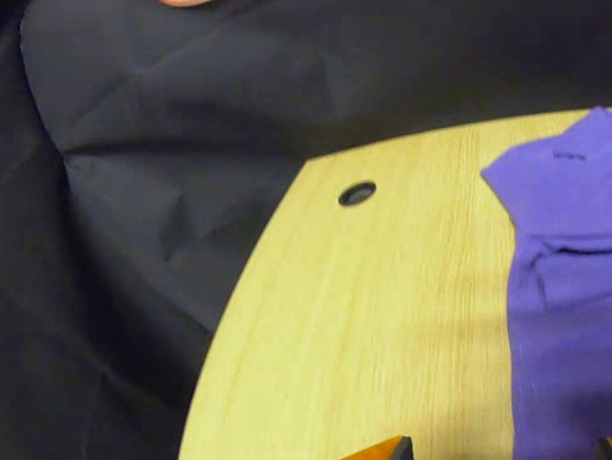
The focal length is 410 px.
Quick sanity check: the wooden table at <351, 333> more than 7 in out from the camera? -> yes
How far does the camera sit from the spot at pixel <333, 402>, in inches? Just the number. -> 12
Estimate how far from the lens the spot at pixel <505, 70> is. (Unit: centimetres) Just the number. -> 45
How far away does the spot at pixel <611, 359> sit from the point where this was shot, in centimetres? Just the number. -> 20
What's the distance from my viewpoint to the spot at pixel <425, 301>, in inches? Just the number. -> 13
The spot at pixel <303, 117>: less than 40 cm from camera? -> no
